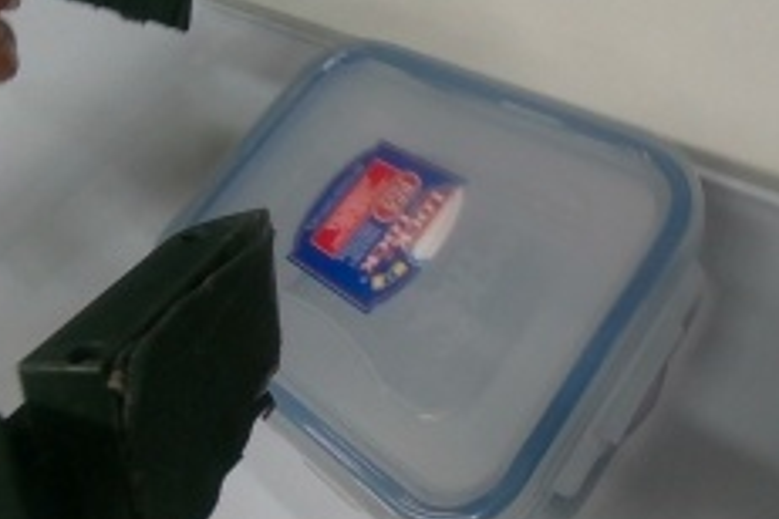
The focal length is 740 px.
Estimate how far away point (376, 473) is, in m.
0.14
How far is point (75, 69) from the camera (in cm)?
35.5
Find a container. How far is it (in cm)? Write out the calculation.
Location: (487, 217)
Opposite edges: (308, 454), (566, 104)
Span in the image = √((566 - 308)² + (454 - 104)²) = 435 px
Real span ≈ 9.3 cm
Depth = focal length · real span / span in the image = 740 · 9.3 / 435 = 15.8 cm
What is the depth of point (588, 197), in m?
0.15
